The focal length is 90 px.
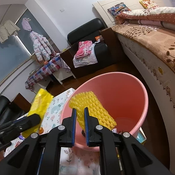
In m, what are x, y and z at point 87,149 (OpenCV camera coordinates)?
(0.002, 0.107, 0.126)

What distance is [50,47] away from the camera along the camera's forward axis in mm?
1653

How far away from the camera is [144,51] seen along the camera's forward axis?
0.426 metres

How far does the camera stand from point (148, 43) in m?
0.331

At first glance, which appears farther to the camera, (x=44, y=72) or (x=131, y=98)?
(x=44, y=72)

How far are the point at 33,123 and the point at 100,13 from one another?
6.181 ft

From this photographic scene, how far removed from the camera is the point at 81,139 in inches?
6.58

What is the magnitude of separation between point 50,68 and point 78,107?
1.593 meters

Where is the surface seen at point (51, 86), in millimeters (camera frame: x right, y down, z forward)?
(-895, -17, 2078)

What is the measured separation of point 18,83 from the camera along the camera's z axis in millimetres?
1665

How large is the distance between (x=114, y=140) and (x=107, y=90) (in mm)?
236

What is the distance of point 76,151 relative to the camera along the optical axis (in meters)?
0.189

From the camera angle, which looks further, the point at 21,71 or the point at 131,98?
the point at 21,71

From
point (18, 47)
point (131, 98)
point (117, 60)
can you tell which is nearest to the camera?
point (131, 98)

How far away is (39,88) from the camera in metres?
1.931

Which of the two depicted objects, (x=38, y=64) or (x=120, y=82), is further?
(x=38, y=64)

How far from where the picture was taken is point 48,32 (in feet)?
5.258

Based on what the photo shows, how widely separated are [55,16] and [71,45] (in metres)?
0.833

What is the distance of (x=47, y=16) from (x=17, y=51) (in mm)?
1295

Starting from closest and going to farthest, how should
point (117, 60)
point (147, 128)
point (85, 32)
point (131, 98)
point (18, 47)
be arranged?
point (131, 98), point (147, 128), point (117, 60), point (85, 32), point (18, 47)

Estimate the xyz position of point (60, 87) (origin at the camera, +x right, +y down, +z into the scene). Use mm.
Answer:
(-561, 1, 1765)

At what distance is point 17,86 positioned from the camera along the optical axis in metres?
1.627

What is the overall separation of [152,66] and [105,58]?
0.919 metres
